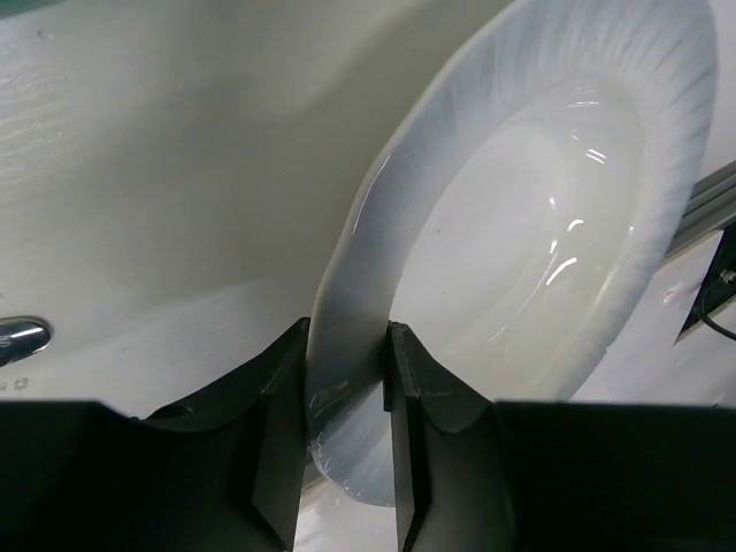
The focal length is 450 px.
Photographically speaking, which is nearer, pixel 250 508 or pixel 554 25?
pixel 250 508

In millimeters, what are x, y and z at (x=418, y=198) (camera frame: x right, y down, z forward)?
(13, -21, 118)

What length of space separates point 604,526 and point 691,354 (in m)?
0.51

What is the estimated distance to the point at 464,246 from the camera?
0.19 metres

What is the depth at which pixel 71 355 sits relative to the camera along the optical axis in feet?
0.45

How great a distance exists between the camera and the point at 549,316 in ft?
0.73

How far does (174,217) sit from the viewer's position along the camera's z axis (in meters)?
0.13

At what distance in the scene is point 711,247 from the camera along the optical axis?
0.33 m

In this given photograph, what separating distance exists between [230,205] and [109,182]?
0.03 meters

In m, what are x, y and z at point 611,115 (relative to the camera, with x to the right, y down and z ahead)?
(0.089, -0.060, 0.163)

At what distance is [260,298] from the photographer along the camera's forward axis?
16.2 cm

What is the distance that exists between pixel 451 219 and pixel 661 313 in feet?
0.85

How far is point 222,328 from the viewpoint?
16.1 cm

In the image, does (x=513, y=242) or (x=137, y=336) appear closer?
(x=137, y=336)

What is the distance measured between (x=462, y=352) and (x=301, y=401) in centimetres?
11.7

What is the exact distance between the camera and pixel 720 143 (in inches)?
10.67

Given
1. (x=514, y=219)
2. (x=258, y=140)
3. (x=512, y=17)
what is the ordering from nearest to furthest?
(x=512, y=17) → (x=258, y=140) → (x=514, y=219)
